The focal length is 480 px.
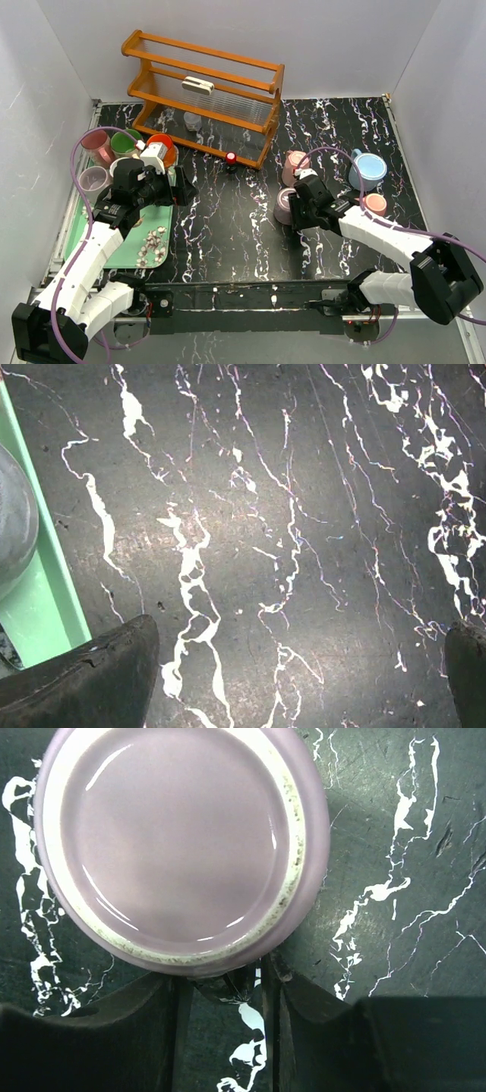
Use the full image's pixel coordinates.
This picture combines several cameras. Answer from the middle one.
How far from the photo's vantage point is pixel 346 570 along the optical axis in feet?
1.072

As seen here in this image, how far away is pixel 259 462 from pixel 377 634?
144 millimetres

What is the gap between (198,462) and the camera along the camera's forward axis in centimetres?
31.0

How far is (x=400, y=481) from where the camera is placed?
34.8 cm

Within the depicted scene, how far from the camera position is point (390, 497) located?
13.55 inches

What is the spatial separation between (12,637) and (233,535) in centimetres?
13.4

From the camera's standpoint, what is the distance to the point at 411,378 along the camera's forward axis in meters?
0.363

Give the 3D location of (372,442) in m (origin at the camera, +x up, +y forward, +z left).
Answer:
(0.076, 0.346, -0.096)

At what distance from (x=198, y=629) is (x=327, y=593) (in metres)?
0.090

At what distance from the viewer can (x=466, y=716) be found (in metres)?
0.120

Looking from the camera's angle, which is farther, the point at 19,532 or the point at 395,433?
the point at 395,433

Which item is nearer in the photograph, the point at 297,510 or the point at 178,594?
the point at 178,594

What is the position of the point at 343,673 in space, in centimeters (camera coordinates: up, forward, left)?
(-8.7, 31.6, -6.9)

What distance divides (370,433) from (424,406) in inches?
2.25

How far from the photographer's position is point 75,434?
0.960 ft

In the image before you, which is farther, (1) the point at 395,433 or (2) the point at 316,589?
(1) the point at 395,433

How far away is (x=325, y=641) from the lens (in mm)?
316

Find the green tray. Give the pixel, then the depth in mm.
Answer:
(58,621), 270 mm
